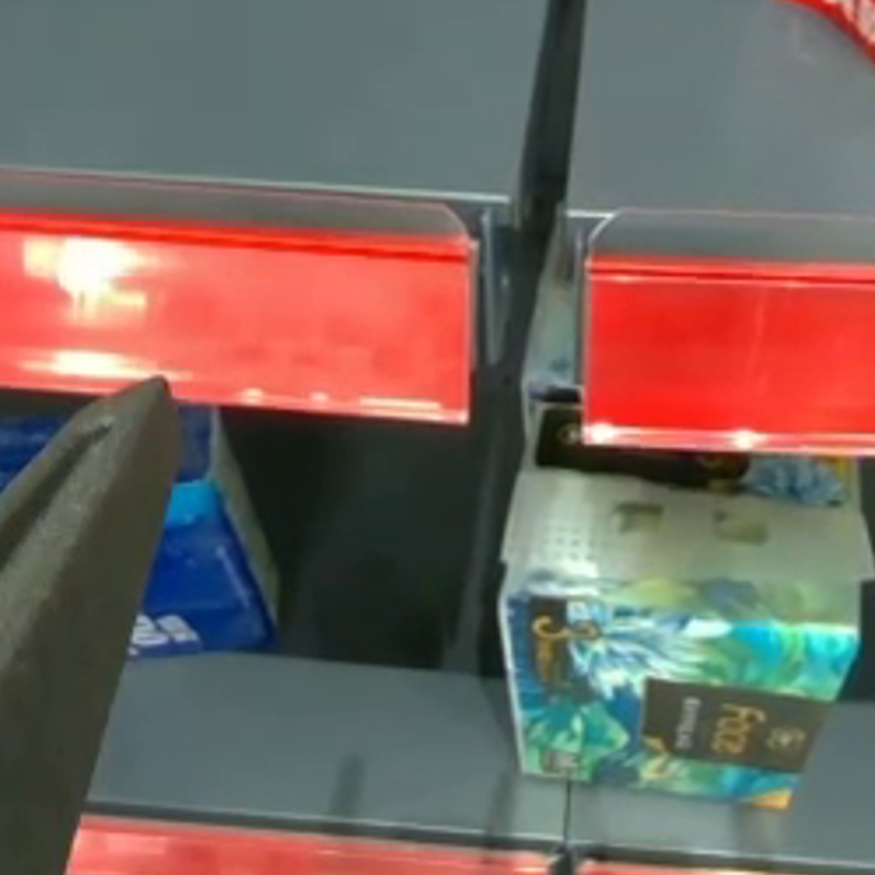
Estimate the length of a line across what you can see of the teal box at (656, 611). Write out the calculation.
Actual span ~ 12.8 cm
Endpoints: (504, 581), (854, 650)
Span in the image = sqrt((854 - 504)**2 + (650 - 581)**2) = 357 px
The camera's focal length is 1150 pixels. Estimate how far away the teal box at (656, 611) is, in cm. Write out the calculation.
Depth = focal length * actual span / span in the image = 1150 * 12.8 / 357 = 41.2 cm
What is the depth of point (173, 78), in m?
0.26
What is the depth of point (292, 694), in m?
0.60
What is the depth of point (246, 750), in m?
0.58
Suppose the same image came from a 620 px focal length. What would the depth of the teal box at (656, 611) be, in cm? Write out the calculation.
Depth = focal length * actual span / span in the image = 620 * 12.8 / 357 = 22.2 cm
